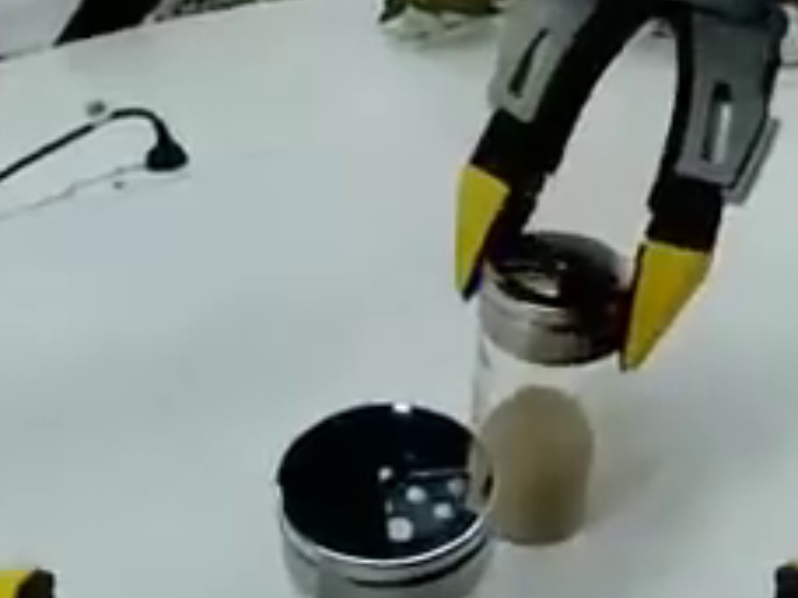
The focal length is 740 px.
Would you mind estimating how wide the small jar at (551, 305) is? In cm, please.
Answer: 4.5
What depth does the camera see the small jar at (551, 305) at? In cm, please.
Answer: 24.4
